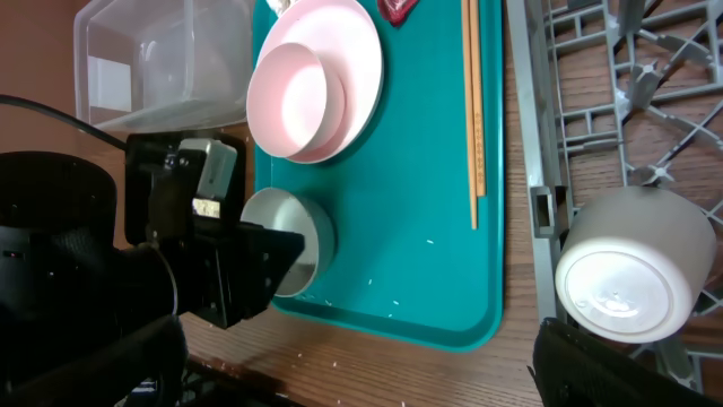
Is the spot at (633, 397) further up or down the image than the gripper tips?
In the image, the spot at (633, 397) appears further down.
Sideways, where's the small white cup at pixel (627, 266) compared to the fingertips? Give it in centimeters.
12.8 cm right, more or less.
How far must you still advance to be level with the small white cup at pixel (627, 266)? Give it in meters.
0.074 m from the fingertips.
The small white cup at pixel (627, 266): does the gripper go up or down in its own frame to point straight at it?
The gripper should go down.
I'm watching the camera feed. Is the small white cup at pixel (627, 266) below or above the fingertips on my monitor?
The small white cup at pixel (627, 266) appears above the fingertips in the photo.
